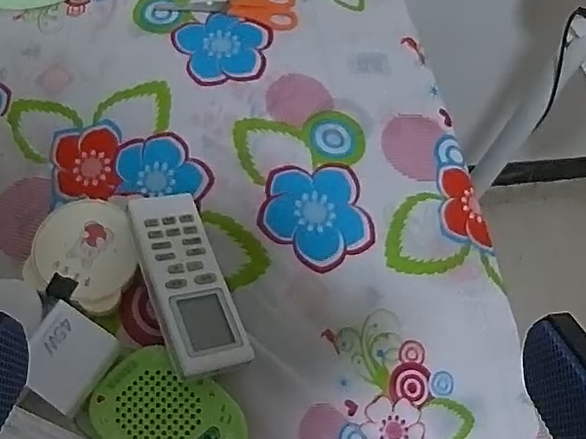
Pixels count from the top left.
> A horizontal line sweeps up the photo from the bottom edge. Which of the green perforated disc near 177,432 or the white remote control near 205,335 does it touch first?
the green perforated disc
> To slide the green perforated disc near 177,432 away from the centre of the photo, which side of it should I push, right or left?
right
